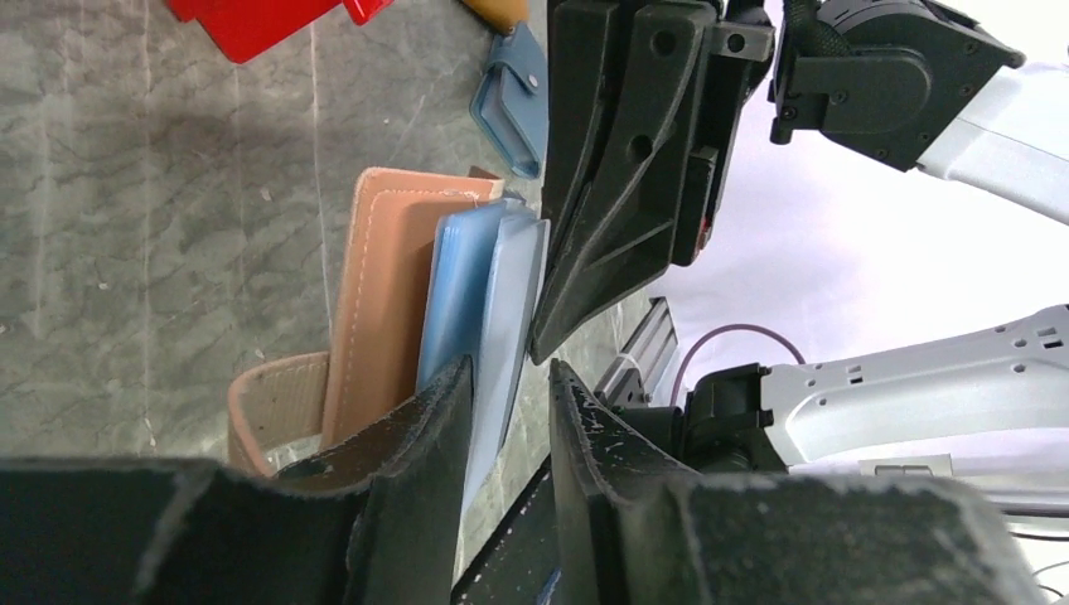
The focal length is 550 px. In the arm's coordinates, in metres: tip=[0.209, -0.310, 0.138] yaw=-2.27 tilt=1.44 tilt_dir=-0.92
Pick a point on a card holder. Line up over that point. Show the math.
Card holder: at (509, 103)
Going straight down, the gripper lands at: (233, 416)
Error right in the image ≈ 0.120 m
Error up in the image ≈ 0.244 m
Image right, in the arm's axes = (cos(yaw), sin(yaw)) = (cos(-2.27), sin(-2.27)) = (-0.644, -0.765)
Image up, in the arm's axes = (-sin(yaw), cos(yaw)) = (0.765, -0.644)
Move = error right * image right + error up * image up = 0.120 * (-0.644, -0.765) + 0.244 * (0.765, -0.644) = (0.109, -0.249) m
Target = tip + move = (0.209, -0.310) + (0.109, -0.249) = (0.318, -0.559) m
Length of the move = sqrt(0.109^2 + (-0.249)^2) = 0.272 m
Lined up to begin with (within 0.02 m)? 0.272 >= 0.02, so no
